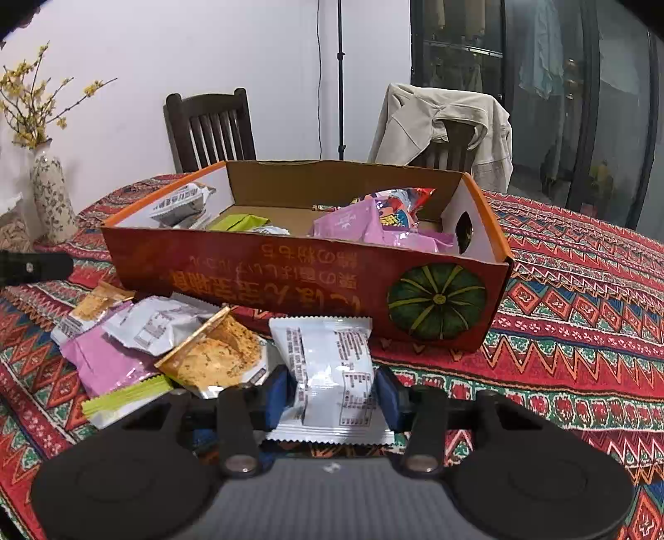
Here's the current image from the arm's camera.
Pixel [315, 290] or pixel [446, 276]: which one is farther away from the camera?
Pixel [315, 290].
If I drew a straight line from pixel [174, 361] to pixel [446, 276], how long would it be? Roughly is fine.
15 cm.
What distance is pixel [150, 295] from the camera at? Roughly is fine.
25 cm.
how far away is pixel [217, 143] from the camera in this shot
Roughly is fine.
89 cm.
